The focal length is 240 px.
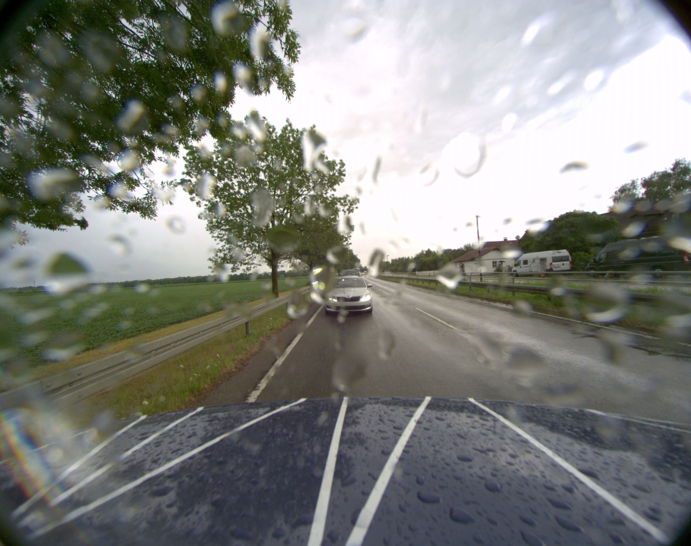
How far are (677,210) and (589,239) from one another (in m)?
8.60

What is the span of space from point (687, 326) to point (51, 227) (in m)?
14.2

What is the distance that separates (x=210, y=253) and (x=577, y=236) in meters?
34.8

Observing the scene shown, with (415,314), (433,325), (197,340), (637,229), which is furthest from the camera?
(637,229)

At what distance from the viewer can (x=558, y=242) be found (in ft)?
86.9

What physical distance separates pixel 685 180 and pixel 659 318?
6863cm

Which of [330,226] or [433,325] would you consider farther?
[330,226]

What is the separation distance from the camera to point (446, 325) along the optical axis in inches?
282

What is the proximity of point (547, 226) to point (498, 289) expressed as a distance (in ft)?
76.8

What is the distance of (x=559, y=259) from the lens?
23.6 meters

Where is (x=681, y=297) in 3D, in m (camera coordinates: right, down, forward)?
(9.04, 0.60, 6.55)

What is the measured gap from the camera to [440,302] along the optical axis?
473 inches

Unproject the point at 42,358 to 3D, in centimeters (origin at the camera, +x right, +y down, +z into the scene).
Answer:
(-1153, 315, 919)

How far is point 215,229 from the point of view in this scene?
689 inches

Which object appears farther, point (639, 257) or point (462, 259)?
point (462, 259)

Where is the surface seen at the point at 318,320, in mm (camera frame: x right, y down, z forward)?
(-994, 1593, 8651)

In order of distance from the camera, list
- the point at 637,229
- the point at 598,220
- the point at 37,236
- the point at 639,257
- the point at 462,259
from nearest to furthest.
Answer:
1. the point at 37,236
2. the point at 639,257
3. the point at 598,220
4. the point at 637,229
5. the point at 462,259

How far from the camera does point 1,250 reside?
15.9 feet

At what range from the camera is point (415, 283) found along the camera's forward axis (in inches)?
1066

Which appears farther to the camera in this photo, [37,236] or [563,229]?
[563,229]

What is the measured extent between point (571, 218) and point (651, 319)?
25.7 meters

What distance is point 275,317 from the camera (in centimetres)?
952

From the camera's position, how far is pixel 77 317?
2014 centimetres
